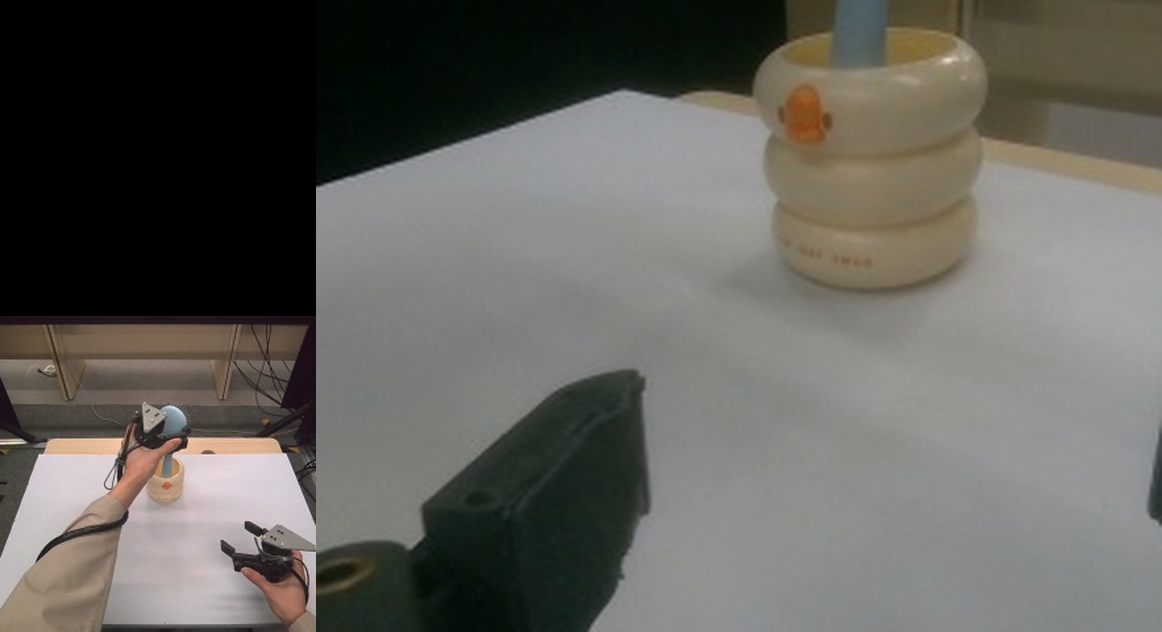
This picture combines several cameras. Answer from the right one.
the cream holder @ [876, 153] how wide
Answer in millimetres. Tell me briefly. Maybe 97 millimeters.
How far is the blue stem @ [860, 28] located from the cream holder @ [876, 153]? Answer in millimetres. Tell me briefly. 52 millimeters or so.
